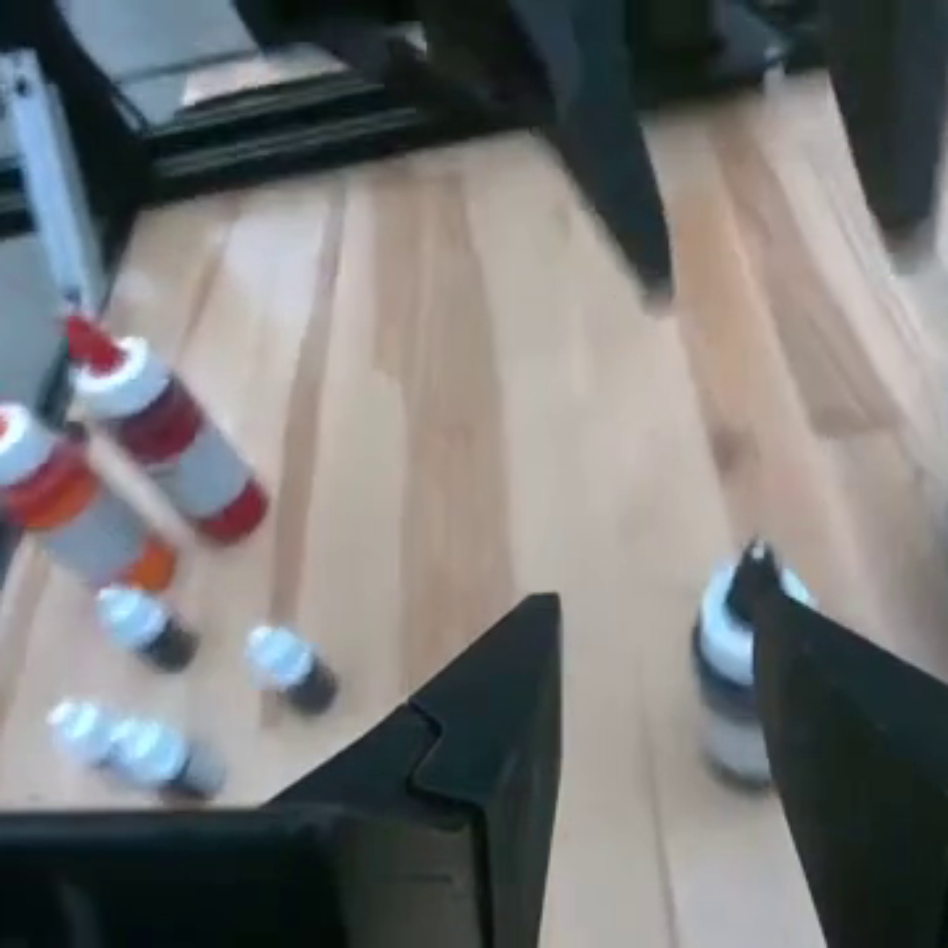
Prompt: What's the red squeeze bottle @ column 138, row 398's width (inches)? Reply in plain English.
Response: To grasp the red squeeze bottle @ column 138, row 398, the gripper must open about 1.2 in.

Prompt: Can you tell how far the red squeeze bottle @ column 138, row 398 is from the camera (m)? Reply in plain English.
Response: Seen from the camera, the red squeeze bottle @ column 138, row 398 lies at a depth of 0.310 m.

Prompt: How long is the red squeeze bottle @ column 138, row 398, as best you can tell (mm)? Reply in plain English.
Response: Lengthwise, the red squeeze bottle @ column 138, row 398 comes in at around 113 mm.

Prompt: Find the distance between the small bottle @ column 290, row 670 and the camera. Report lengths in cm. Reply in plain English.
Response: The depth of the small bottle @ column 290, row 670 is 29.5 cm.

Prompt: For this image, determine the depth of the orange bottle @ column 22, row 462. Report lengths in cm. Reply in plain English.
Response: Along the camera's viewing axis, the orange bottle @ column 22, row 462 is 29.8 cm out.

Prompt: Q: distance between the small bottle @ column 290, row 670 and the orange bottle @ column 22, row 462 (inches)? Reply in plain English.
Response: In the real scene, the small bottle @ column 290, row 670 and the orange bottle @ column 22, row 462 are separated by 4.7 in, point to point.

